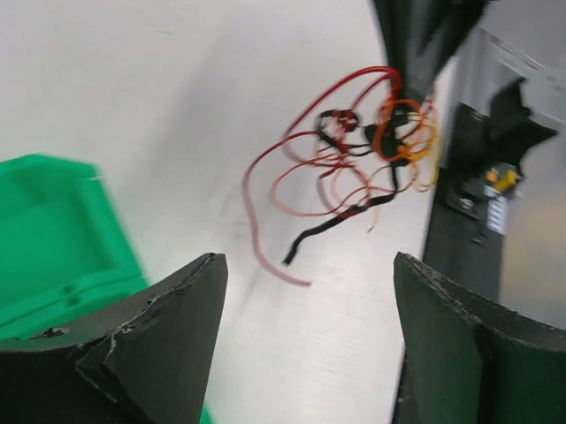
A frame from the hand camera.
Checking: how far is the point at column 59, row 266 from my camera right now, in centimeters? 37.1 centimeters
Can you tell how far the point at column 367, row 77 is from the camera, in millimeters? 569 millimeters
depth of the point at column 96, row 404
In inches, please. 2.5 inches
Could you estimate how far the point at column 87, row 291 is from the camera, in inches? 11.9 inches
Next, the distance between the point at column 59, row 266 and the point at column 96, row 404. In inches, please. 14.0 inches
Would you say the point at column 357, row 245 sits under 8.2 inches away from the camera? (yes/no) no
